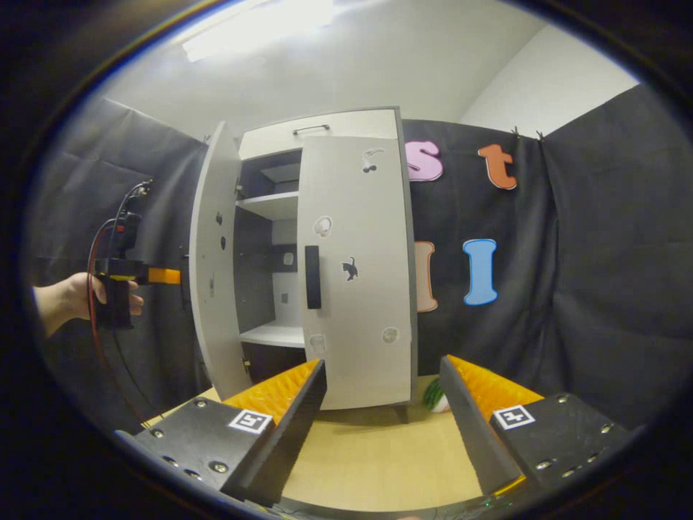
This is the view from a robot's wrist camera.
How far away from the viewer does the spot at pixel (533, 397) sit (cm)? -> 6.6
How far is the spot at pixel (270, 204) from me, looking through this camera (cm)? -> 67.4
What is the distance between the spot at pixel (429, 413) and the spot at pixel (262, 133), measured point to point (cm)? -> 123.3
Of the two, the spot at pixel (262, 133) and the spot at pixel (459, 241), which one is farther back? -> spot at pixel (459, 241)
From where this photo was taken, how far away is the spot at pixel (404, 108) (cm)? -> 188.7
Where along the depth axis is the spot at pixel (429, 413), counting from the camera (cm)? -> 61.8
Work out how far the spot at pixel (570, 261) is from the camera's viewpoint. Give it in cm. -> 67.4
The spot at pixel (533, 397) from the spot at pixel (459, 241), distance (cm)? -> 89.7
